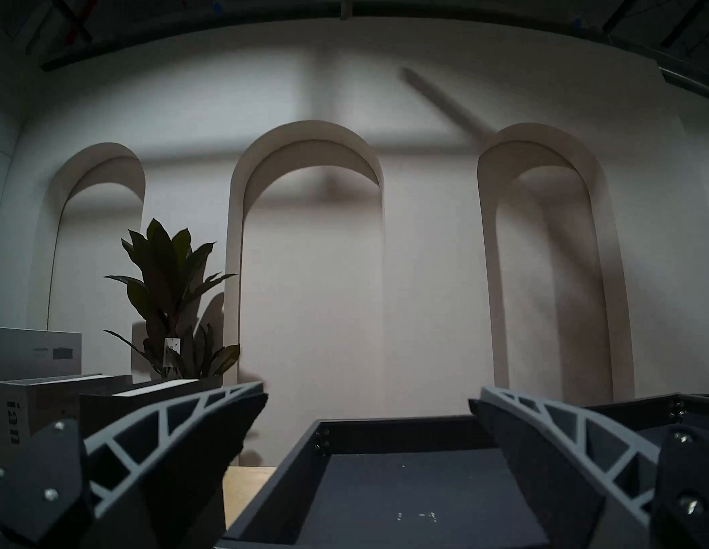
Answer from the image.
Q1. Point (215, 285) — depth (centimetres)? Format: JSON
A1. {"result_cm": 159.3}

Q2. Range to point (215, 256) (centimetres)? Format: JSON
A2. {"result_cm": 162.8}

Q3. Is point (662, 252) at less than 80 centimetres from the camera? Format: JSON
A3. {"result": false}

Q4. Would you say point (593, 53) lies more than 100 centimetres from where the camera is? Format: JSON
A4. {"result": true}

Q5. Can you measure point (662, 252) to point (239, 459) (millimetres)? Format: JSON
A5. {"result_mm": 2590}

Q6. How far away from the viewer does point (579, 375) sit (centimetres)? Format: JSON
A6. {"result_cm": 163.0}

